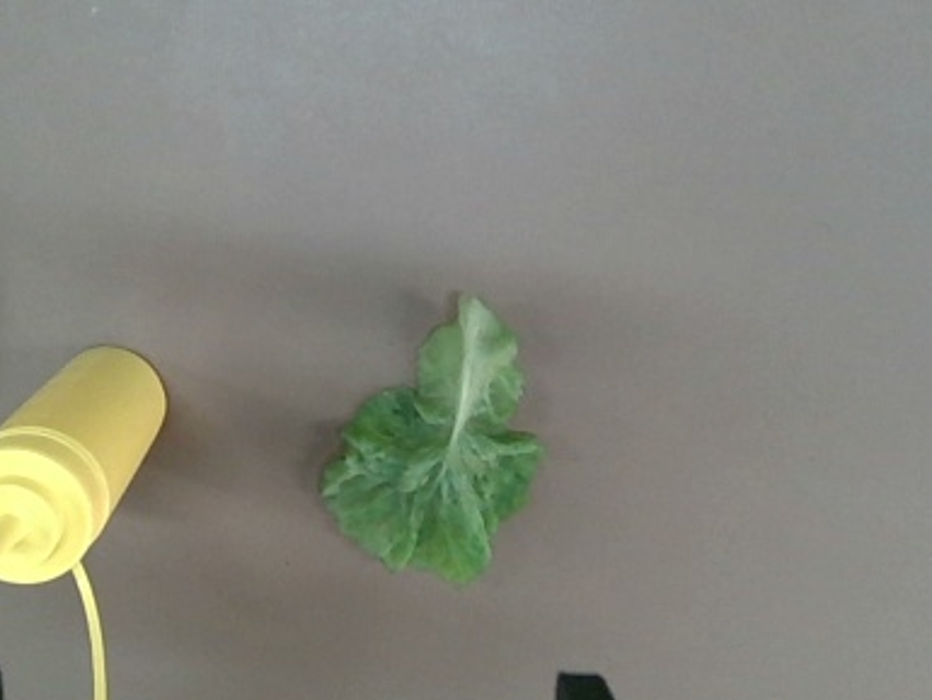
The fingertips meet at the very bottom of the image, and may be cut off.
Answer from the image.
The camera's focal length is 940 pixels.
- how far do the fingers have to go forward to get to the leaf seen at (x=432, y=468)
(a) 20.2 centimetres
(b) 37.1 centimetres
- b
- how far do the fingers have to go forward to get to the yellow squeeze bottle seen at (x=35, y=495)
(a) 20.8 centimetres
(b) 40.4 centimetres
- a
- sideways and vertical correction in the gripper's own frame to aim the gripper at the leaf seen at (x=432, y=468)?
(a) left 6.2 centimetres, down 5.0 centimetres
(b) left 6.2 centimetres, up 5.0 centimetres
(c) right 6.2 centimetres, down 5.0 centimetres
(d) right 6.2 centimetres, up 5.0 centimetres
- c
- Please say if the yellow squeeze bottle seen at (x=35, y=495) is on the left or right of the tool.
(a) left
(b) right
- a
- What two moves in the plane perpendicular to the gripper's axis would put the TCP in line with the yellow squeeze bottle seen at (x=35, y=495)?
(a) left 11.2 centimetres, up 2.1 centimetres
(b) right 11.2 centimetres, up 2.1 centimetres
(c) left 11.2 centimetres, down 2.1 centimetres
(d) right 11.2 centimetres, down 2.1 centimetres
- c
